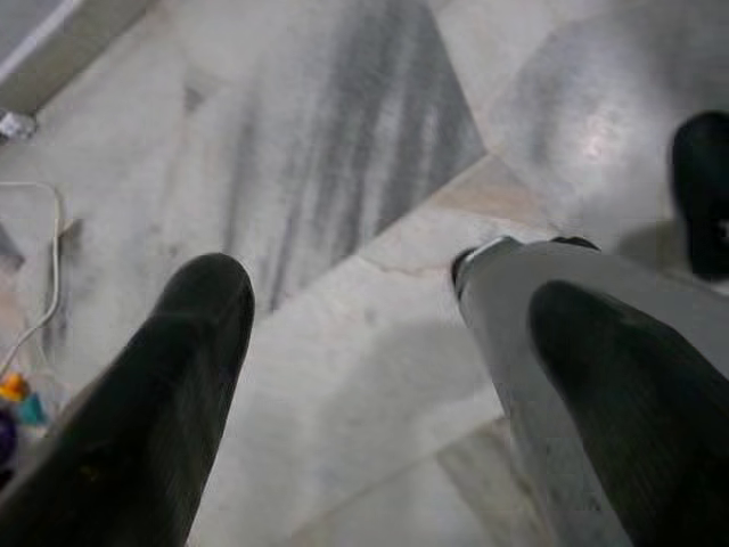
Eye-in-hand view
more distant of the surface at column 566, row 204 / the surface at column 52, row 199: The surface at column 52, row 199.
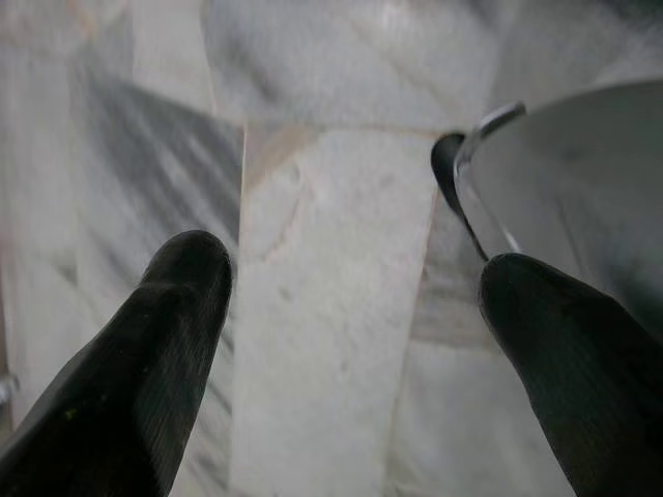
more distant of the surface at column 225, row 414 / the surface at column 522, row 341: The surface at column 225, row 414.
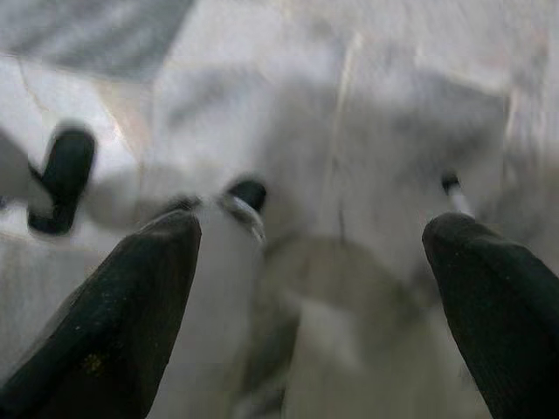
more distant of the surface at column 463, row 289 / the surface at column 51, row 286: The surface at column 51, row 286.
